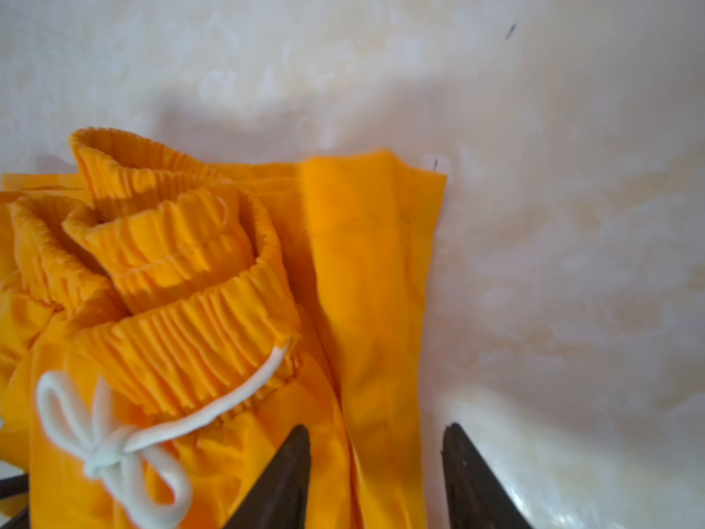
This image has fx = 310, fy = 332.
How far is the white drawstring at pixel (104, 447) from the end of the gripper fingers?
The fingertips are 88 mm from the white drawstring at pixel (104, 447).

